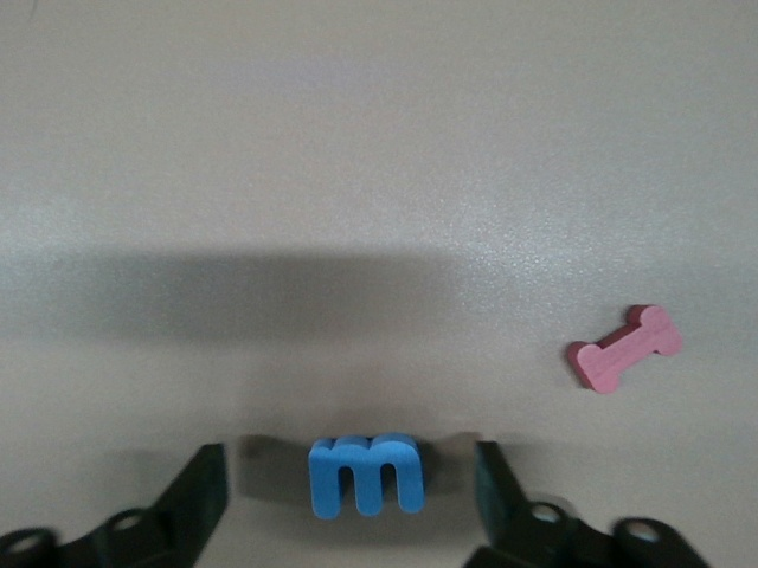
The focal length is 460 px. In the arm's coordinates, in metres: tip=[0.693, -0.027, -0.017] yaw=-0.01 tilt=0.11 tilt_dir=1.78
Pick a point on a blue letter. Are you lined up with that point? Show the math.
Blue letter: at (367, 472)
Spot straight below the gripper: (351, 452)
Gap right in the picture ≈ 0.007 m
Gap up in the picture ≈ 0.000 m
Picture right, in the arm's axes = (cos(yaw), sin(yaw)) = (cos(-0.01), sin(-0.01)) = (1.000, -0.010)
Picture up, in the arm's axes = (-sin(yaw), cos(yaw)) = (0.010, 1.000)
Move = gap right * picture right + gap up * picture up = 0.007 * (1.000, -0.010) + 0.000 * (0.010, 1.000) = (0.007, 0.000) m
Goal = tip + move = (0.693, -0.027) + (0.007, 0.000) = (0.700, -0.027) m
Length of the move = sqrt(0.007^2 + 0.000^2) = 0.007 m
Lined up (within 0.02 m)? 0.007 < 0.02, so yes
